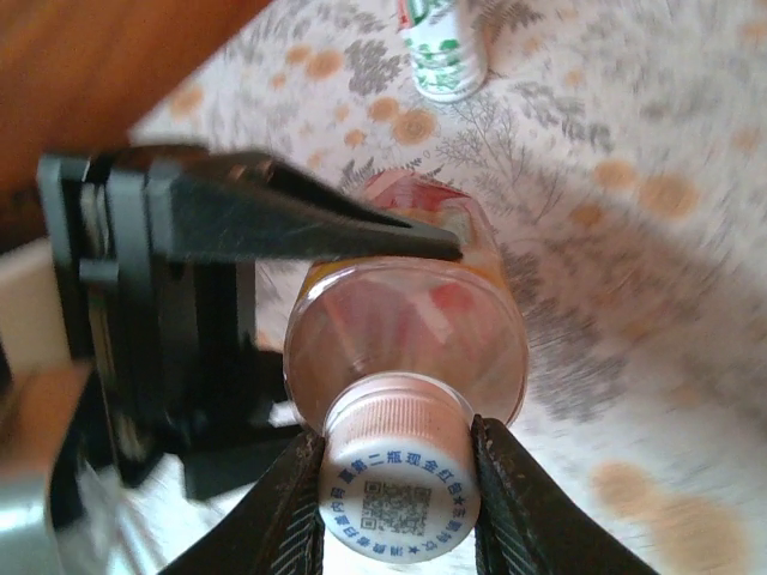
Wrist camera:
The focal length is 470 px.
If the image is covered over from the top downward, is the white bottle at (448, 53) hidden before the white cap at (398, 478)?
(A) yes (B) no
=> (A) yes
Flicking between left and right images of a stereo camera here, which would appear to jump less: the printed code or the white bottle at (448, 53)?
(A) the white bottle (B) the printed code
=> (A) the white bottle
